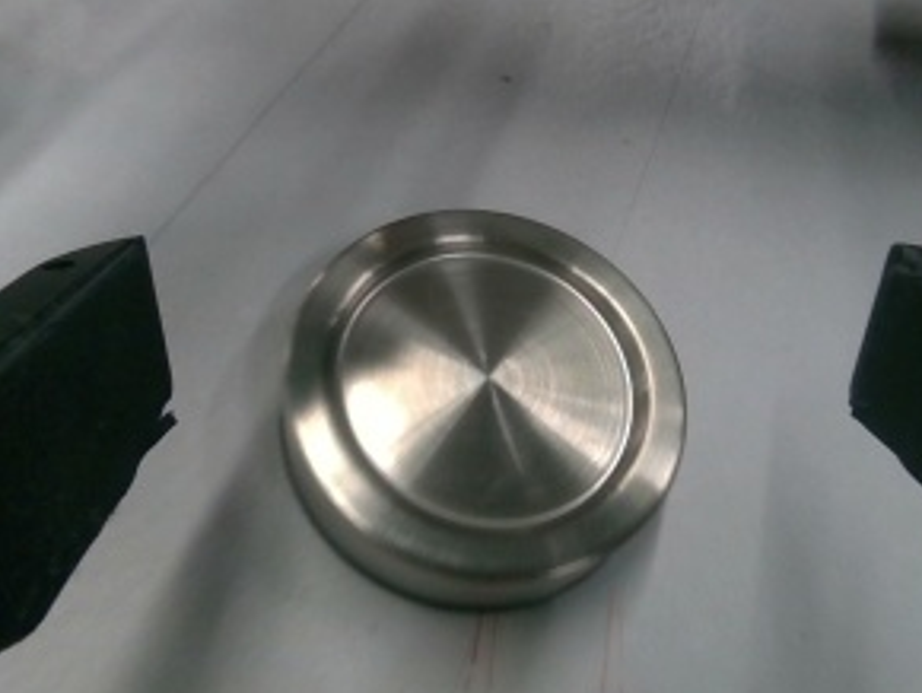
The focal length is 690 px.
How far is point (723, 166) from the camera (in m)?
0.186
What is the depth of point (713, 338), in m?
0.156
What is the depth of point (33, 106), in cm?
15.8
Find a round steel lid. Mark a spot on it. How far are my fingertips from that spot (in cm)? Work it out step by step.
Where the fingertips would meet: pixel (498, 297), depth ≈ 10.8 cm
Round steel lid: pixel (484, 405), depth ≈ 11.8 cm
Forward = object depth - fingertip depth = 11.8 - 10.8 = 1.0 cm
Right of the fingertips ≈ -0.2 cm
Down from the fingertips ≈ 1.8 cm
Total distance = √(forward² + right² + down²) = √(1.0² + (-0.2)² + 1.8²) = 2.1 cm
